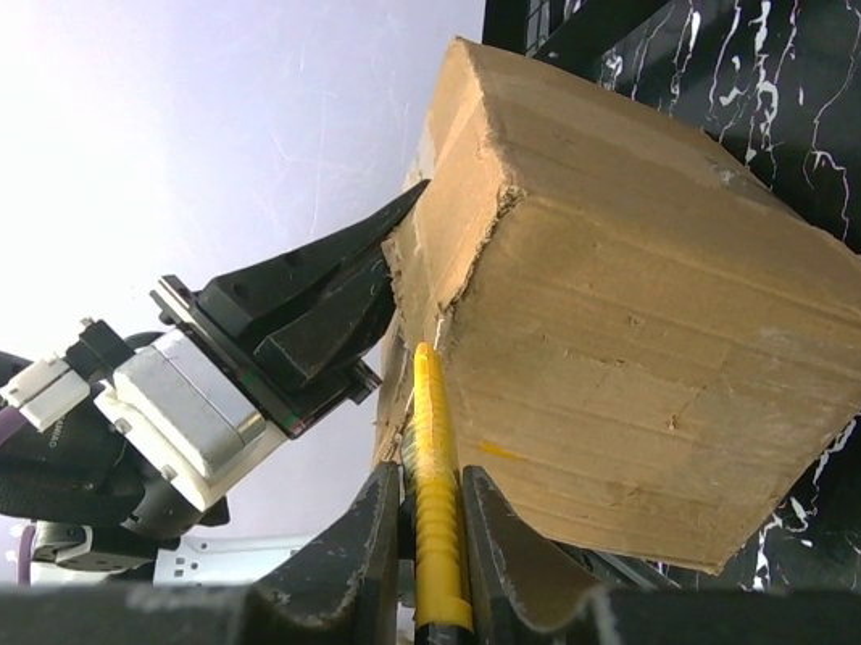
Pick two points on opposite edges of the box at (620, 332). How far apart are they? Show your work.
Real size ≈ 19.9 cm
Endpoints: (399, 230), (835, 432)
Size in the image = √((835 - 399)² + (432 - 230)²) = 481 px
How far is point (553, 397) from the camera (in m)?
0.239
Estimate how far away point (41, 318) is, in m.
0.723
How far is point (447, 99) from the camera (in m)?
0.339
